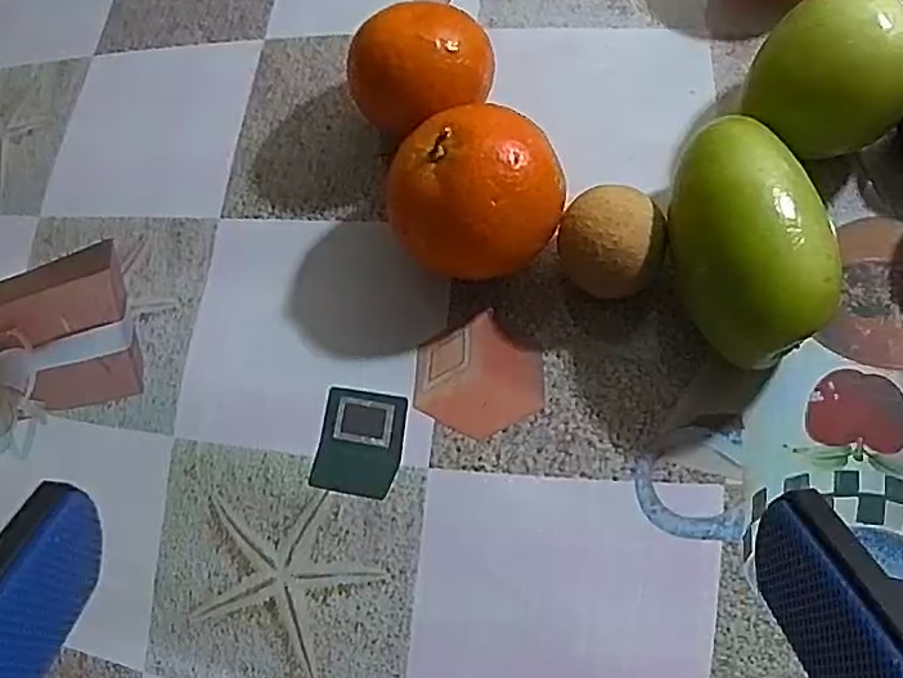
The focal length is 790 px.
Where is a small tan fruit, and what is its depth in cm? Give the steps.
Pixel: (611, 230)
Opposite edges: (601, 298), (619, 185)
Apparent size = √((619 − 601)² + (298 − 185)²) = 114 px
Actual size ≈ 2.5 cm
Depth = focal length × actual size ÷ apparent size = 790 × 2.5 ÷ 114 = 17.3 cm
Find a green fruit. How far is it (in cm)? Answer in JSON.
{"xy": [754, 242], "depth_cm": 14.8}
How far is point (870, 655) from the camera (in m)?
0.071
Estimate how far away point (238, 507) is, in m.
0.181
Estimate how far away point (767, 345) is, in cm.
15.0
